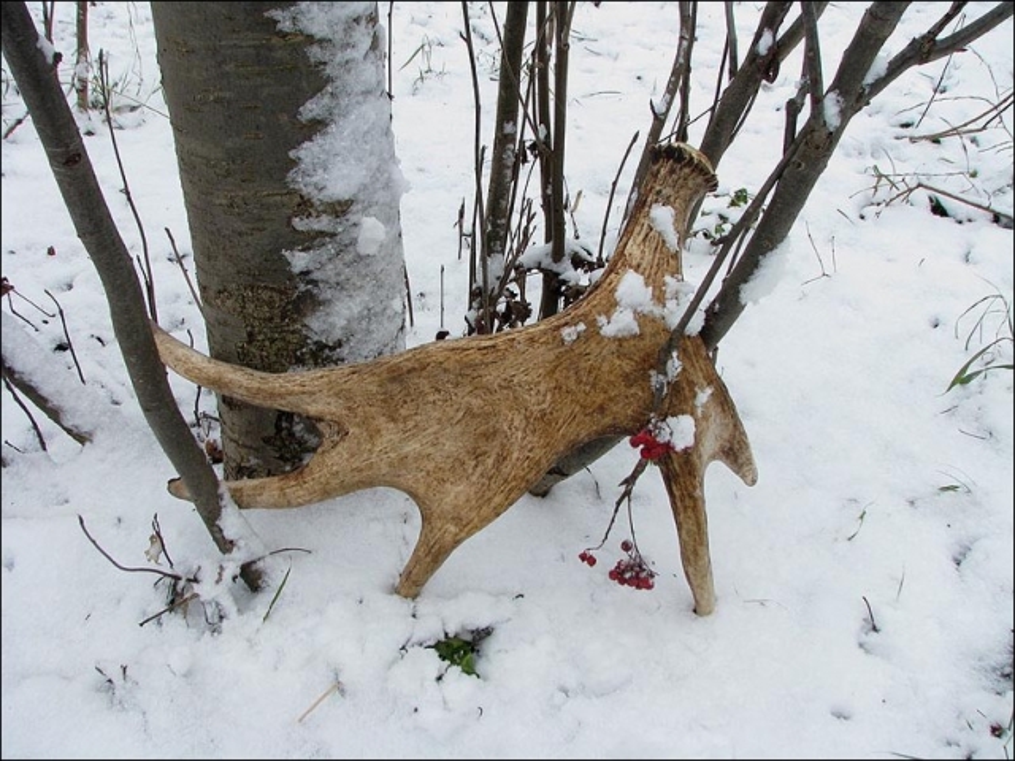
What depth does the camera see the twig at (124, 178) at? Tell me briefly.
The twig at (124, 178) appears at a camera distance of 124.2 cm.
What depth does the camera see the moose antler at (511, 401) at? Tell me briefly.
The moose antler at (511, 401) appears at a camera distance of 107.5 cm.
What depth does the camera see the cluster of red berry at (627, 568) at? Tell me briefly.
The cluster of red berry at (627, 568) appears at a camera distance of 112.2 cm.
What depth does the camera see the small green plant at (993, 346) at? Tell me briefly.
The small green plant at (993, 346) appears at a camera distance of 129.5 cm.
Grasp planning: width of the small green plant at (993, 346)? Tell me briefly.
Edge to edge, the small green plant at (993, 346) spans 7.6 cm.
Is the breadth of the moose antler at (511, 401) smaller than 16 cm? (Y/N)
N
